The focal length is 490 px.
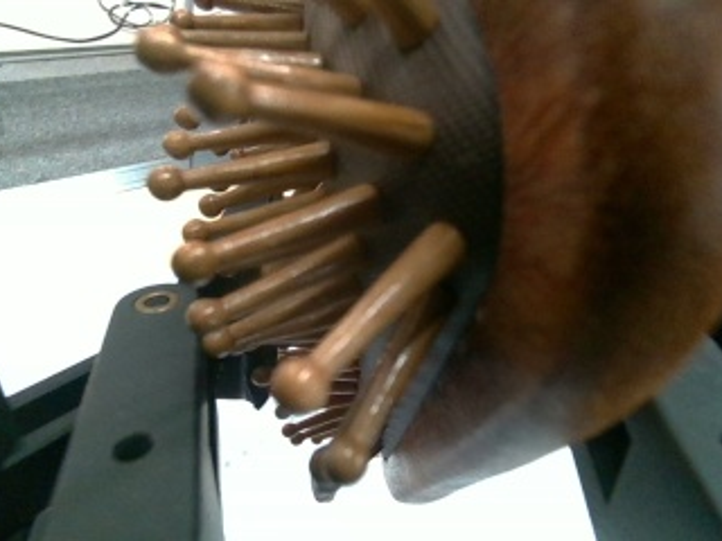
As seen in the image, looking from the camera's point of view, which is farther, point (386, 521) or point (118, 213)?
point (118, 213)

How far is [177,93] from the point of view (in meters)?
1.471

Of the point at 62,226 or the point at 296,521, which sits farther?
the point at 62,226

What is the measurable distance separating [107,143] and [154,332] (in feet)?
4.415

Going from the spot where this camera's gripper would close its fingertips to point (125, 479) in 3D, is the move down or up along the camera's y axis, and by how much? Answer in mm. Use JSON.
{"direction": "down", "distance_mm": 27}

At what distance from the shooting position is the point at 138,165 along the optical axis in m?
1.215

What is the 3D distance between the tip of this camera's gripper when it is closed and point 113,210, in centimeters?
32.6

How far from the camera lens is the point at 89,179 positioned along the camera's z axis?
1.119m

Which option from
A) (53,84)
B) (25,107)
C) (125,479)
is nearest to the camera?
(125,479)

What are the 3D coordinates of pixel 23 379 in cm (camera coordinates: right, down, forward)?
(-18.7, 6.1, 26.2)

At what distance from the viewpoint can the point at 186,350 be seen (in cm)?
7.2

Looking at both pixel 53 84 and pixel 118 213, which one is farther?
pixel 53 84

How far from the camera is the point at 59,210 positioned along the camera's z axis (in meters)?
0.351

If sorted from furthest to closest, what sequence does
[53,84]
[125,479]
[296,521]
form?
1. [53,84]
2. [296,521]
3. [125,479]

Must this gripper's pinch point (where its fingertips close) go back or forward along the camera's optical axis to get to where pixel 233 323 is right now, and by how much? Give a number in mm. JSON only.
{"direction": "back", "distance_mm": 34}

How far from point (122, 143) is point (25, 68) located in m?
0.358

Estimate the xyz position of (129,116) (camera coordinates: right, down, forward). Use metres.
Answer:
(-0.640, -0.428, 1.323)

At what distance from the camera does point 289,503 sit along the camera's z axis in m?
0.270

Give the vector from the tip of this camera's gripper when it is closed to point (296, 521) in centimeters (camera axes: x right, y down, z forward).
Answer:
(-3.6, 14.2, 15.8)

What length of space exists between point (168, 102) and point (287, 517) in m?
1.426

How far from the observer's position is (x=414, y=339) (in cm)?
6.4

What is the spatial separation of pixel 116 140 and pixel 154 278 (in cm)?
108.3

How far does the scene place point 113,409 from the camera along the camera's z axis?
0.061m

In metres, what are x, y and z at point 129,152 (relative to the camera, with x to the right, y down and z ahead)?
(-0.596, -0.305, 1.234)

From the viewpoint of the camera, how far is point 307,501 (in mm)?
275

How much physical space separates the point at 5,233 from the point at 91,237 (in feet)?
0.176

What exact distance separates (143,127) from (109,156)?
164mm
